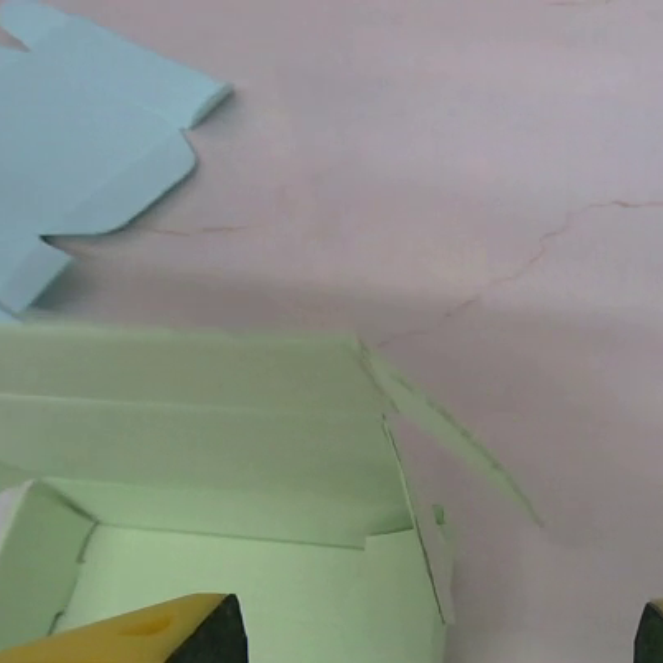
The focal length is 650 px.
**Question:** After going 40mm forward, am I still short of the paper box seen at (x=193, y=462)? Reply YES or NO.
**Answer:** YES

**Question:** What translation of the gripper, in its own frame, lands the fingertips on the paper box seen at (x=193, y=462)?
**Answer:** 7.0cm left / 2.8cm down / 8.7cm forward

